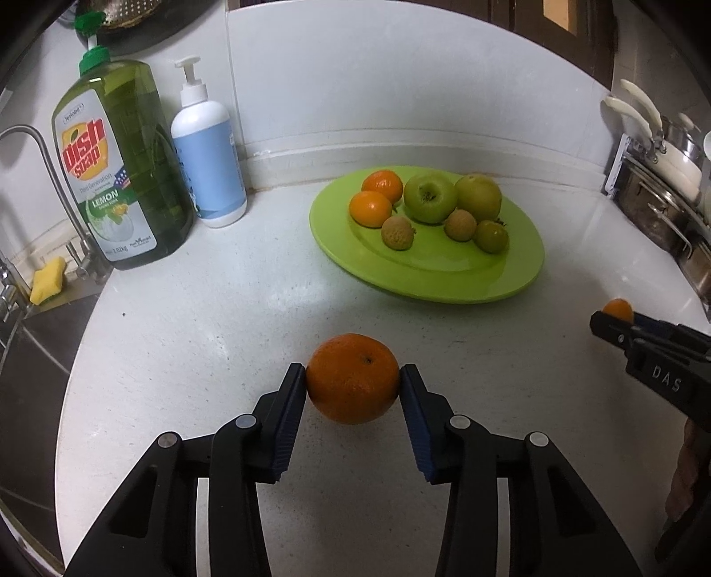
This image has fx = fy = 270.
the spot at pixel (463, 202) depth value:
9.1 inches
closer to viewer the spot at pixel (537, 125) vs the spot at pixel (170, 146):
The spot at pixel (170, 146)
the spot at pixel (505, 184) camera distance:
13.2 inches
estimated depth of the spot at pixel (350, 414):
4.0 inches
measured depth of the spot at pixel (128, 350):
6.3 inches
